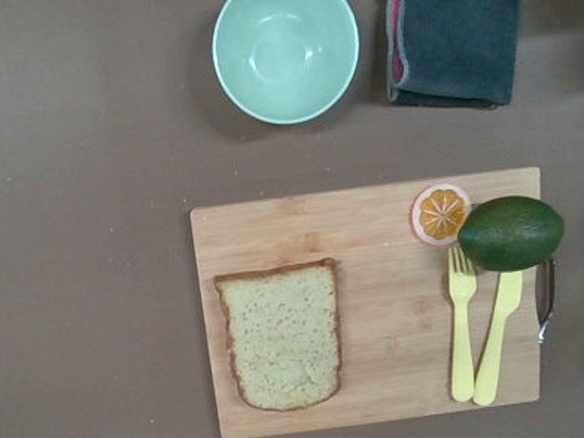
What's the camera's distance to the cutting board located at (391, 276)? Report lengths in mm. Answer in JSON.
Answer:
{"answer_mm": 555}
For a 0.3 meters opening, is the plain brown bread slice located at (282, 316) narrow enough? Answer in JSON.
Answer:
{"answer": true}
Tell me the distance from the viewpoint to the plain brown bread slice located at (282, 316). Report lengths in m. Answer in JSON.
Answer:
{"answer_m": 0.551}
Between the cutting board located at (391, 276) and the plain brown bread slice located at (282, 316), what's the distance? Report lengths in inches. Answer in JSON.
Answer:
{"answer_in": 4.4}
